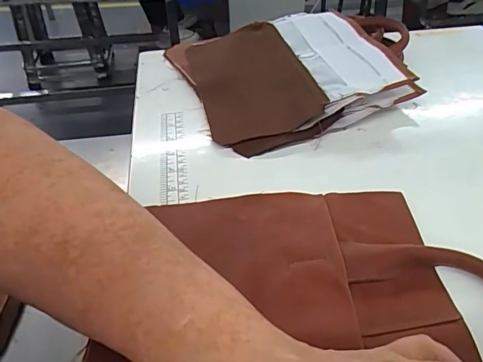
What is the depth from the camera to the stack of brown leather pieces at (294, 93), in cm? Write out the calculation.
Edges: (197, 98), (409, 34)
True span across the line of sight ≈ 27.2 cm
Span in pixels = √((409 − 197)² + (98 − 34)²) = 221 px
Focal length ≈ 430 px
Depth = focal length × true span / span in pixels = 430 × 27.2 / 221 = 52.9 cm
